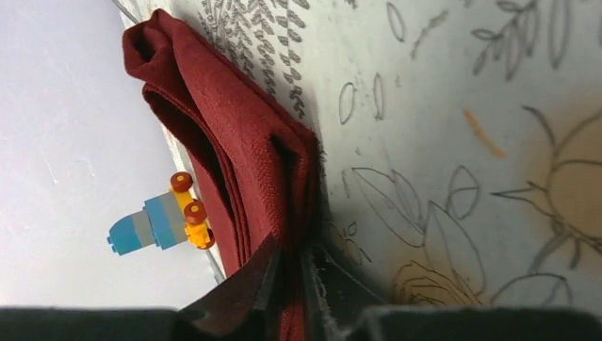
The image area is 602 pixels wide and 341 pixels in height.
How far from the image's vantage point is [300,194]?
123 millimetres

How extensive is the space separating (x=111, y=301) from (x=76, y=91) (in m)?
0.414

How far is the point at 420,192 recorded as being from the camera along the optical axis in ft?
0.253

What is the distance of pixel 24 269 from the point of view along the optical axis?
73.0 centimetres

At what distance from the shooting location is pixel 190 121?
21.9 cm

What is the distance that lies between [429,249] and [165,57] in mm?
158

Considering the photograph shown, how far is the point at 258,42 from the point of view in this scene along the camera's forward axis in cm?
13.0

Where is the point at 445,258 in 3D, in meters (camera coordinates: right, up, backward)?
(0.027, -0.017, -0.077)

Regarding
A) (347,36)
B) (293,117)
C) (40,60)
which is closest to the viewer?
(347,36)

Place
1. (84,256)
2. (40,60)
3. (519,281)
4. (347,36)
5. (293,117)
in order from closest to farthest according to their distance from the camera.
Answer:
(519,281), (347,36), (293,117), (40,60), (84,256)

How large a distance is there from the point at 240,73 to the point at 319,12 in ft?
0.230

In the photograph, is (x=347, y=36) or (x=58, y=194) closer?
(x=347, y=36)

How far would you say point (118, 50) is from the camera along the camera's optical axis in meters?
0.736

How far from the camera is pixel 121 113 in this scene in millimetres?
754

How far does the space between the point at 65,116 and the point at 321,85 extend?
755mm

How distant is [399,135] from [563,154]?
32mm

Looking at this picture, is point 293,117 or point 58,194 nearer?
point 293,117

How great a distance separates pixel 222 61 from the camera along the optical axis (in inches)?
6.49

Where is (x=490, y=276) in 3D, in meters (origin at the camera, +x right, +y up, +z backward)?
(0.031, -0.018, -0.067)

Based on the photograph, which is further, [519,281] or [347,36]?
[347,36]

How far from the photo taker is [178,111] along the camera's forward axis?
0.715 ft

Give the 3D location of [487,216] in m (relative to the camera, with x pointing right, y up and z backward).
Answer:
(0.029, -0.007, -0.063)
